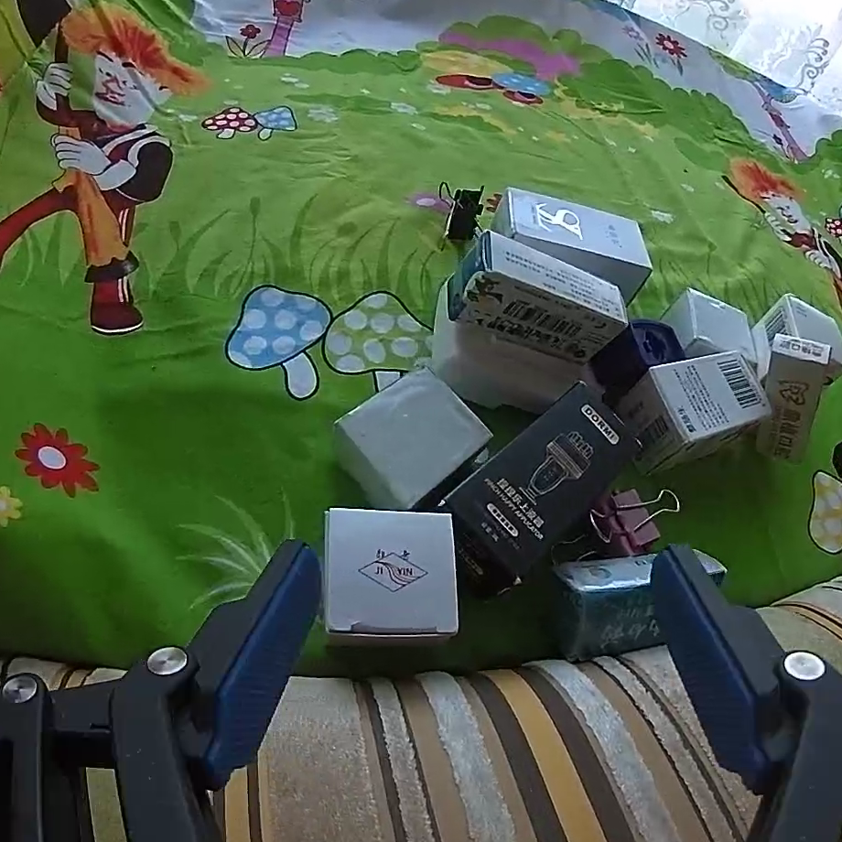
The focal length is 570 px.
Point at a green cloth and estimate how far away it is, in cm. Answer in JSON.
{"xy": [154, 466], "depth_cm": 19.5}
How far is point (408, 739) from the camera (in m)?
0.140
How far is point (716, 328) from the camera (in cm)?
28.9
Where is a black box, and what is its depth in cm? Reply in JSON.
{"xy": [535, 491], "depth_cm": 19.9}
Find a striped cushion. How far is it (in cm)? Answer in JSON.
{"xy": [540, 808], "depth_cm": 12.2}
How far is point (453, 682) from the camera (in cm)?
17.2
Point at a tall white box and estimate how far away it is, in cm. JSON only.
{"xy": [601, 242], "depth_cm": 29.3}
